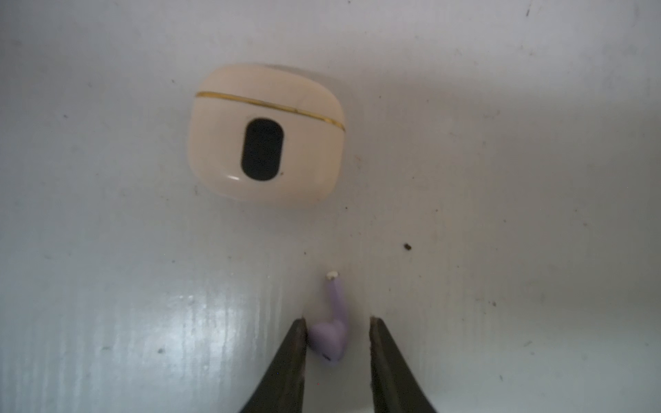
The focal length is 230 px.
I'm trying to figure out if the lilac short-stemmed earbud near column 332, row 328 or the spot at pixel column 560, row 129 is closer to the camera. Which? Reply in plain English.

Comparing the lilac short-stemmed earbud near column 332, row 328 with the spot at pixel column 560, row 129, the nearer to the camera is the lilac short-stemmed earbud near column 332, row 328.

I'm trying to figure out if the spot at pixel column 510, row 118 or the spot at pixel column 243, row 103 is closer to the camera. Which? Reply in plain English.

Comparing the spot at pixel column 510, row 118 with the spot at pixel column 243, row 103, the nearer to the camera is the spot at pixel column 243, row 103.

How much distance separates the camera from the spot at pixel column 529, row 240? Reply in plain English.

From where the picture was taken, the spot at pixel column 529, row 240 is about 116 mm away.

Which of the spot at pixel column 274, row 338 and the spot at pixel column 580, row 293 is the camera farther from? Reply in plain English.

Comparing how far the spot at pixel column 274, row 338 and the spot at pixel column 580, row 293 are from the camera, the farther is the spot at pixel column 580, row 293.

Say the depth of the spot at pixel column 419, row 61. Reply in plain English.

Relative to the camera, the spot at pixel column 419, row 61 sits at a depth of 110 mm.

